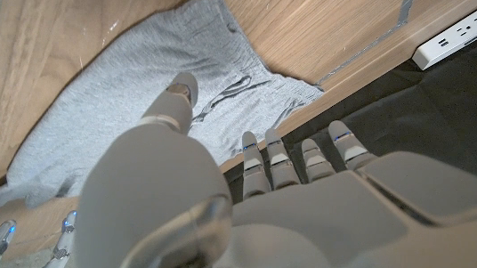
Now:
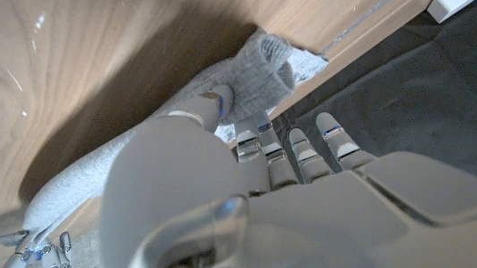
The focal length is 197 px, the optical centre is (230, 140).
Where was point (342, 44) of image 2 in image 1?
[336, 79]
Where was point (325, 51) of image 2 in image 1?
[321, 82]
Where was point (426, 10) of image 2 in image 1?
[411, 58]
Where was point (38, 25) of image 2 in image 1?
[111, 28]
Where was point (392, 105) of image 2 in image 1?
[383, 138]
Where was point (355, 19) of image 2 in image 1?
[346, 57]
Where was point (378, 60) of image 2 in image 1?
[370, 97]
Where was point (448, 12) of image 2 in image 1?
[429, 61]
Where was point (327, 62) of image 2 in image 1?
[323, 92]
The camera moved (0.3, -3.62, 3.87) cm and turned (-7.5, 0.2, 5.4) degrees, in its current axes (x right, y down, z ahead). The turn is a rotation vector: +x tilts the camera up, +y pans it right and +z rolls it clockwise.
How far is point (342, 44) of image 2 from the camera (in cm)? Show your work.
In image 1: (336, 79)
Lens distortion: small, but non-square pixels can throw off triangulation
Estimated depth ≈ 41.4 cm
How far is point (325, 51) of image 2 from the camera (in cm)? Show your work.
In image 1: (321, 82)
Lens distortion: small, but non-square pixels can throw off triangulation
Estimated depth ≈ 39.7 cm
